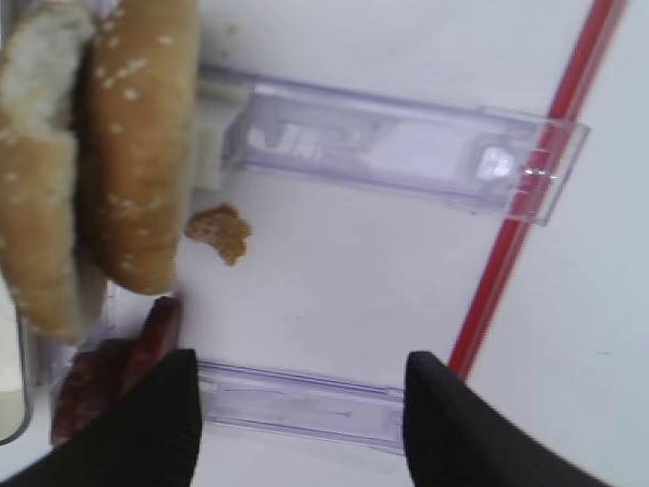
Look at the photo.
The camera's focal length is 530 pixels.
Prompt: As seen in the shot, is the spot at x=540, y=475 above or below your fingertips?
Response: below

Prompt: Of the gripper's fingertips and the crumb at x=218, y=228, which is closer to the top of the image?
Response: the crumb at x=218, y=228

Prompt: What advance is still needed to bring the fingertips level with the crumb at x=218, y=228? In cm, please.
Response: 10.1 centimeters

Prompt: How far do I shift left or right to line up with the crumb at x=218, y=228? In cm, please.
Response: 3.3 centimeters to the left

